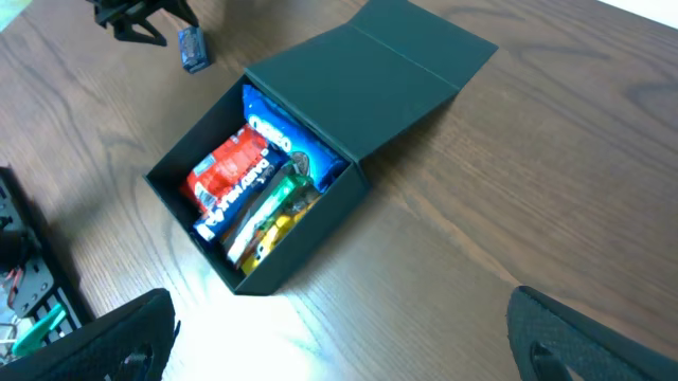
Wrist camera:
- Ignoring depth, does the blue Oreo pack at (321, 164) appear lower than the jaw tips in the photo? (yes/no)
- No.
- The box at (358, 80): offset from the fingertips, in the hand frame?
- Right by 2.5cm, up by 1.6cm and forward by 36.7cm.
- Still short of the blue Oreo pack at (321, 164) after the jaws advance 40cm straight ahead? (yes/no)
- No.
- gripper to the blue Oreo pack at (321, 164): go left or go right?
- Left.
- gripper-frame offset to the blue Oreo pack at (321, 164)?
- Left by 1.7cm, down by 5.4cm and forward by 26.4cm.
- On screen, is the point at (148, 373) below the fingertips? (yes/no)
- Yes.
